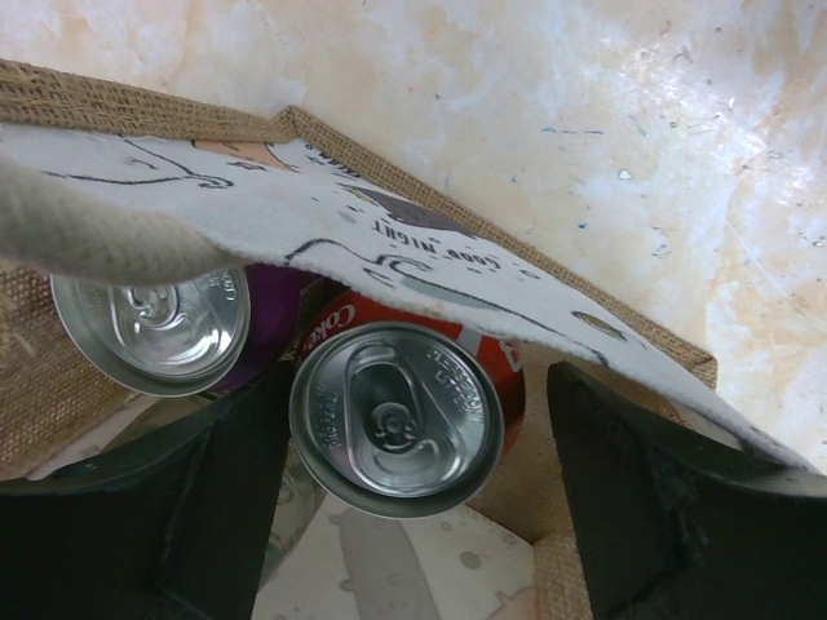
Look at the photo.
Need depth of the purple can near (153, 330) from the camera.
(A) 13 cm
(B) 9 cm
(A)
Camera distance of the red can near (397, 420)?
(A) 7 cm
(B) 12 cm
(B)
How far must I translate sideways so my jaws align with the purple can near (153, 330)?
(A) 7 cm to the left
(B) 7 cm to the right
(A)
